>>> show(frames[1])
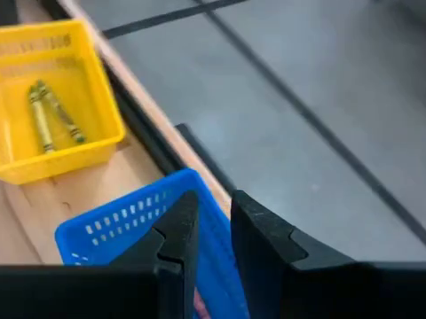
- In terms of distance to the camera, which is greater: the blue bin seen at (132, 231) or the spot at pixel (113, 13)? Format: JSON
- {"answer": "spot at pixel (113, 13)"}
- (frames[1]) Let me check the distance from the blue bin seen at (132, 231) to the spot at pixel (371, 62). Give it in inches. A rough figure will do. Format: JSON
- {"answer_in": 82}
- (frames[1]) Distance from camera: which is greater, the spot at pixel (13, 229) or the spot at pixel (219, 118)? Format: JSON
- {"answer": "spot at pixel (219, 118)"}
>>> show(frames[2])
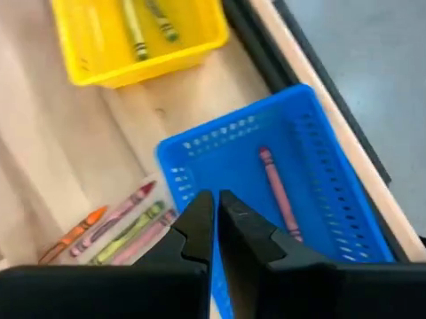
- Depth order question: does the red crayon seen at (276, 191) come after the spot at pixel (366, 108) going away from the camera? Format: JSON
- {"answer": false}
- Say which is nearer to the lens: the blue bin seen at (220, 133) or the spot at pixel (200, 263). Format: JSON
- {"answer": "spot at pixel (200, 263)"}
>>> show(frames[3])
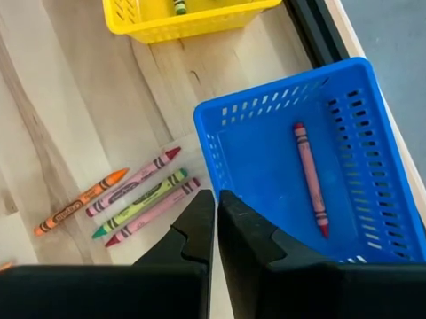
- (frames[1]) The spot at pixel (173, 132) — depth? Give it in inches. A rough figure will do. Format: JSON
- {"answer_in": 12}
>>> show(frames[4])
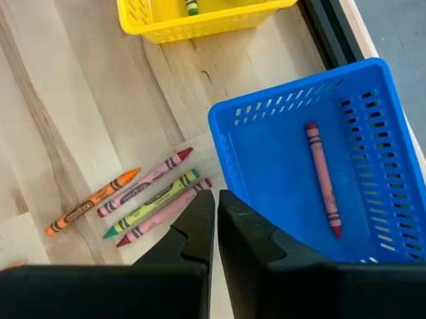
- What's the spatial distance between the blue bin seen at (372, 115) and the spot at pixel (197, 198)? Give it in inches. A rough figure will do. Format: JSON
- {"answer_in": 6}
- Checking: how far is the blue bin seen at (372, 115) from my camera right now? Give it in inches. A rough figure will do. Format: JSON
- {"answer_in": 8}
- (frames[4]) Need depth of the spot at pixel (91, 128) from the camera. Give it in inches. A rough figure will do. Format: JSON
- {"answer_in": 9}
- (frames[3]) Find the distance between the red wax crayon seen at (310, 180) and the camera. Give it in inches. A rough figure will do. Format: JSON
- {"answer_in": 9}
